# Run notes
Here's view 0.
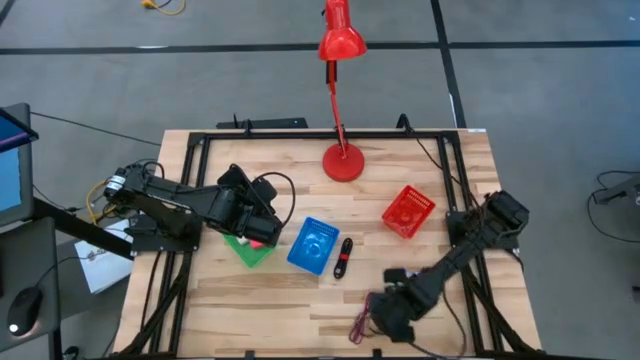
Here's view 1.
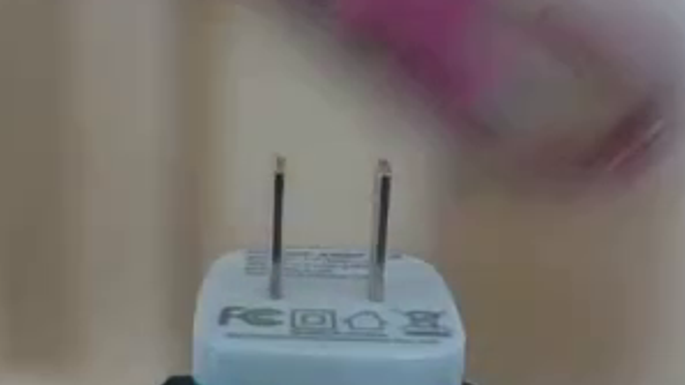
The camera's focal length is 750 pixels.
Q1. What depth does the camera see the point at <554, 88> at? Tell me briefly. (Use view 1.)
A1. Close to 5.0 in.

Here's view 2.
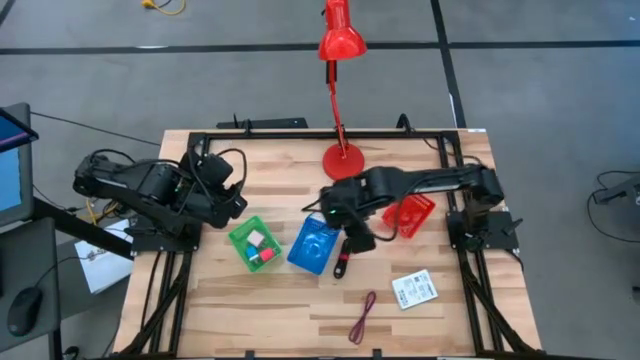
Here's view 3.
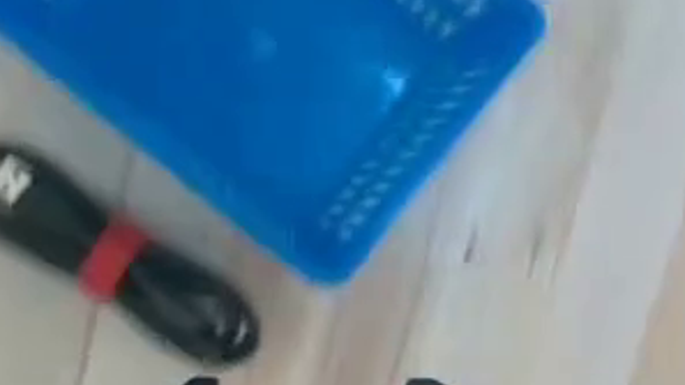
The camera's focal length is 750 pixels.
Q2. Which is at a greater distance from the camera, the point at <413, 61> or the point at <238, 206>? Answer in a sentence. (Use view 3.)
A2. I'd go with the point at <413, 61>.

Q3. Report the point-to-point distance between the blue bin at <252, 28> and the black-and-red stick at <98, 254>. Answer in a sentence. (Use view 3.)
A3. It's about 4.1 in.

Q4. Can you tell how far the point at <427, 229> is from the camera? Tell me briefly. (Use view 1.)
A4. 5.1 in, roughly.

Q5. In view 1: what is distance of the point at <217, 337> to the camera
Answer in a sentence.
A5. Its depth is about 3.3 in.

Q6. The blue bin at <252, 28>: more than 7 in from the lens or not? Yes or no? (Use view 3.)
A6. yes

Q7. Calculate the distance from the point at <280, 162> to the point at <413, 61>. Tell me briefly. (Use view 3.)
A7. Just about 2.6 in.

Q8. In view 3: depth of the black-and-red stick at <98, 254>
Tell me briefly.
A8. Approximately 10.2 in.

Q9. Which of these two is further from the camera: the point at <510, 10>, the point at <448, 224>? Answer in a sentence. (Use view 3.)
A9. The point at <448, 224> is the farther one.

